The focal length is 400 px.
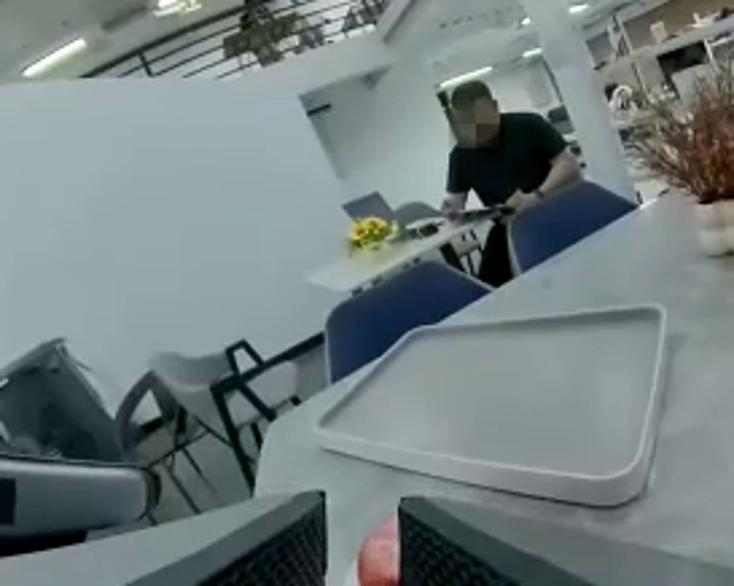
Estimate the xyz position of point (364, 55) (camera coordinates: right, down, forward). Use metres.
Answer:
(-0.018, -2.743, 4.298)

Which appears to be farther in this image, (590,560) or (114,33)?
(114,33)

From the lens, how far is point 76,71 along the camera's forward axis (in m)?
3.952

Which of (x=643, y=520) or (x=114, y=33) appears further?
(x=114, y=33)

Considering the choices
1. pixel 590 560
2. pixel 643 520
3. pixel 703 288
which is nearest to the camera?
pixel 590 560

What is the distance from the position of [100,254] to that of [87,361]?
0.770m

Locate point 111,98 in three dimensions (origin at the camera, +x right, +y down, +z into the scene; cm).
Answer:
(-181.6, -140.7, 245.1)

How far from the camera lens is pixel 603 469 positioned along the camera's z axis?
0.278 meters

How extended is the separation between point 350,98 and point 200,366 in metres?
3.907

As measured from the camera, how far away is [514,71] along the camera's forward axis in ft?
18.151

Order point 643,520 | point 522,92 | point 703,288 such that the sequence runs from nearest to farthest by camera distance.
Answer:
1. point 643,520
2. point 703,288
3. point 522,92

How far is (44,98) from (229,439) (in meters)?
2.734

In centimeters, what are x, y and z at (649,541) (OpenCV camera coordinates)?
(19.2, 16.7, 21.7)

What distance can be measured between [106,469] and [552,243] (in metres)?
0.918

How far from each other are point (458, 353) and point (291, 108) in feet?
9.829

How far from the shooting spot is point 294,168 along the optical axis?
305.0 centimetres

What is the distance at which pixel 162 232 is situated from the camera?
2672 millimetres

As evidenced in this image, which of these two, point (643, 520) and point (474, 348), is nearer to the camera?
point (643, 520)

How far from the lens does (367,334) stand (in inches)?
31.63

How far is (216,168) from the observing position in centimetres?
280.4

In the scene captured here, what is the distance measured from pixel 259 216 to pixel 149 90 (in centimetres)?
125.5

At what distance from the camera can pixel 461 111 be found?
1.618 metres

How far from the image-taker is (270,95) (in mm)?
2953
